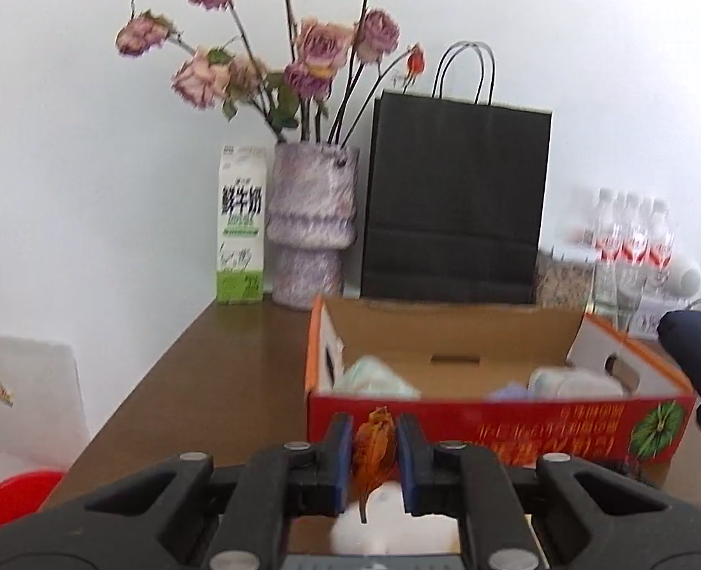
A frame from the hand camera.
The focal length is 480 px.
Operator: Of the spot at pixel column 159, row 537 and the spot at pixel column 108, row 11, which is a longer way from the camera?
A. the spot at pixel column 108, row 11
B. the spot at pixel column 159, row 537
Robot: A.
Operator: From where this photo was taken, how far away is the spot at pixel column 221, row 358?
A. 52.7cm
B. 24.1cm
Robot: A.
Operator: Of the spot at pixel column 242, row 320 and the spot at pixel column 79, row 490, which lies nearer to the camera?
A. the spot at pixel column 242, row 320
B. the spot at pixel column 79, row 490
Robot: B.
